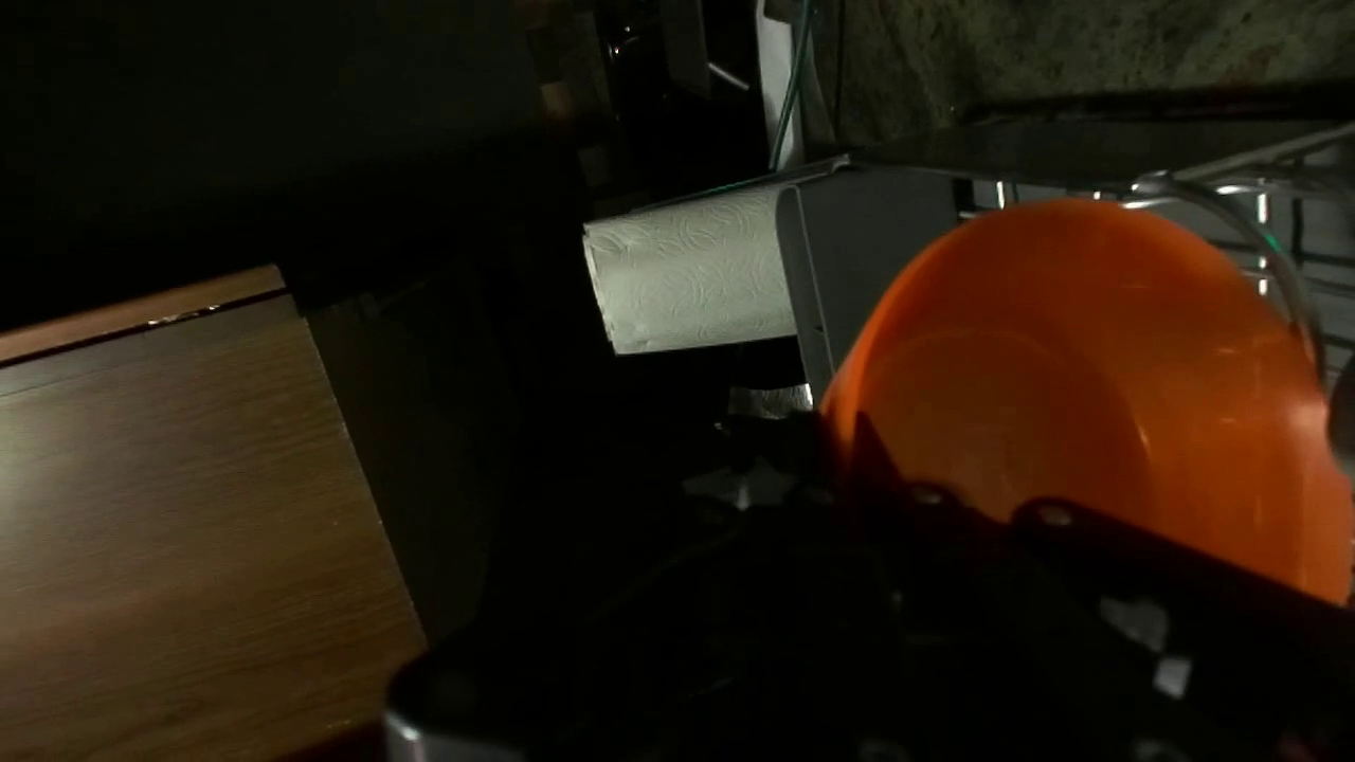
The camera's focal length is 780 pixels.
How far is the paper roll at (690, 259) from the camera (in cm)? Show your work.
Physical size ≈ 12.9 cm
Edge pixels: (683, 202), (702, 345)
Size in the image = sqrt((702 - 683)^2 + (345 - 202)^2) = 144 px
Distance = focal length * physical size / size in the image = 780 * 12.9 / 144 = 69.9 cm
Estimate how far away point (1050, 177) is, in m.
0.263
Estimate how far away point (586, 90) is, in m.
1.653
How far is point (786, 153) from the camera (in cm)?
97.4
